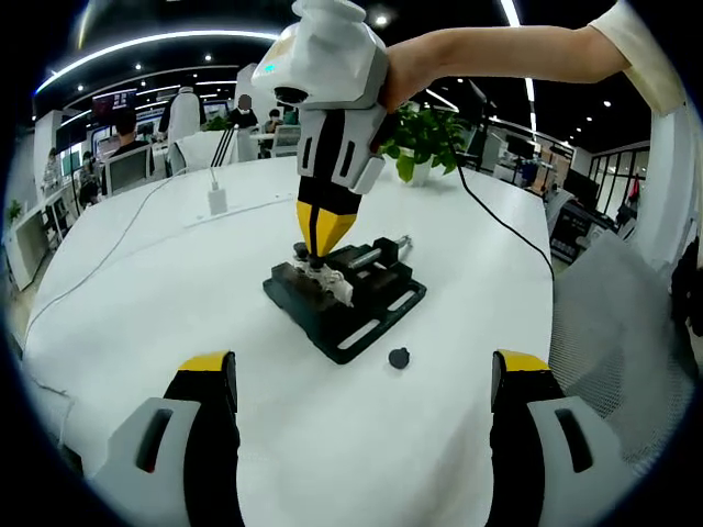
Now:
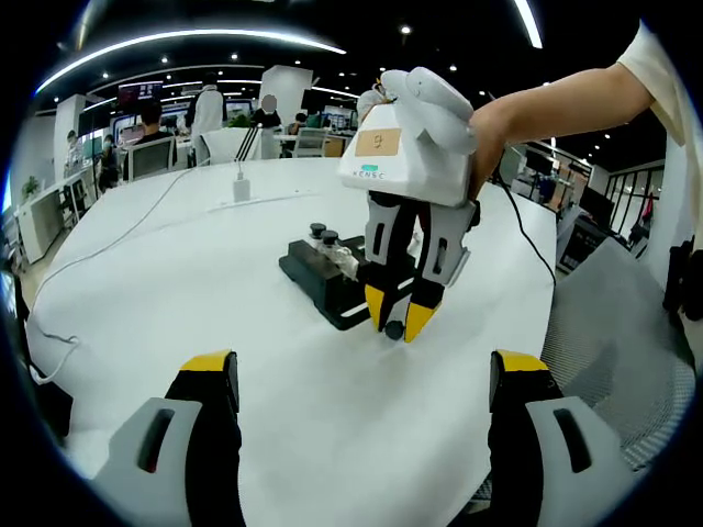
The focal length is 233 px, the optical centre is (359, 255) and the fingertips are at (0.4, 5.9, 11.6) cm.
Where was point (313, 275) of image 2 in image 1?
[304, 303]
